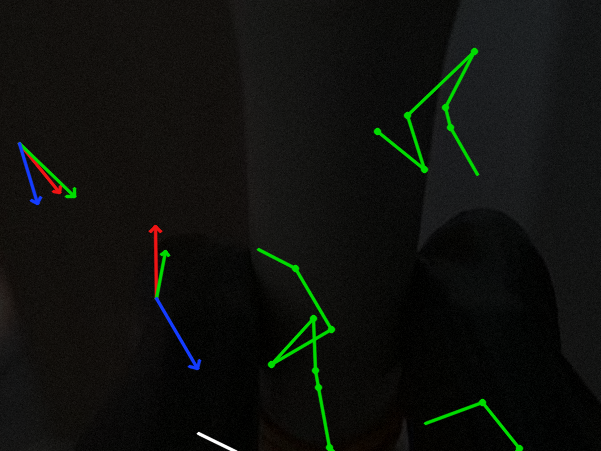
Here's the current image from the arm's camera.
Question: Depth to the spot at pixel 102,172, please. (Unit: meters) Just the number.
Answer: 0.885

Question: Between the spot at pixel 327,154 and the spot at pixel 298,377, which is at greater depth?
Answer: spot at pixel 298,377

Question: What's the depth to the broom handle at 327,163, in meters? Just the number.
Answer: 0.074

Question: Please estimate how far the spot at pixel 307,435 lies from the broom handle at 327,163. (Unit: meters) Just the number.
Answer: 0.044

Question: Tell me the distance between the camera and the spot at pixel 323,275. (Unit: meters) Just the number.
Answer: 0.083

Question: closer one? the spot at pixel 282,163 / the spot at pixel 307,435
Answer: spot at pixel 282,163

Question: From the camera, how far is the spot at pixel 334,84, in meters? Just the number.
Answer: 0.069

